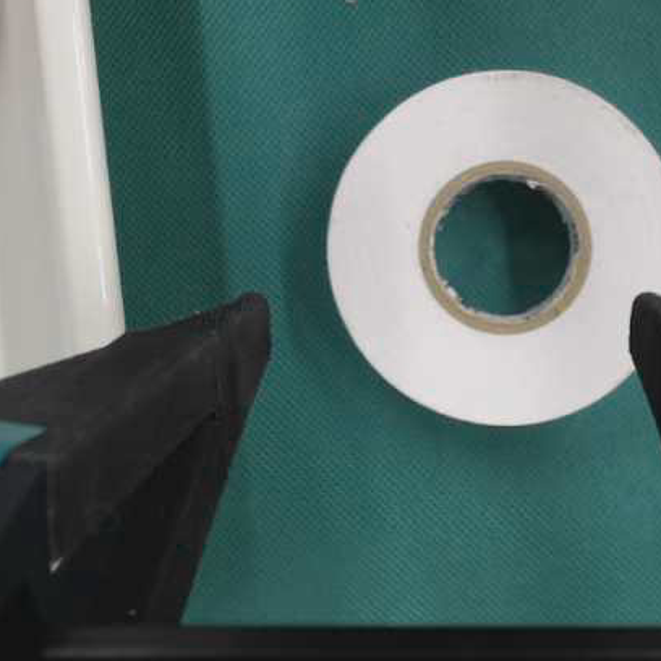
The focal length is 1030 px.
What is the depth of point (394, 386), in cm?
23.9
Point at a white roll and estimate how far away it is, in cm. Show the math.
Position in the image: (535, 366)
Edge pixels: (413, 397), (591, 92)
Span in the image = √((591 − 413)² + (397 − 92)²) = 353 px
Physical span ≈ 7.5 cm
Depth = focal length × physical span / span in the image = 1030 × 7.5 / 353 = 21.9 cm
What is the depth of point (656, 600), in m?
0.239
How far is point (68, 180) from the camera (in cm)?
19.4
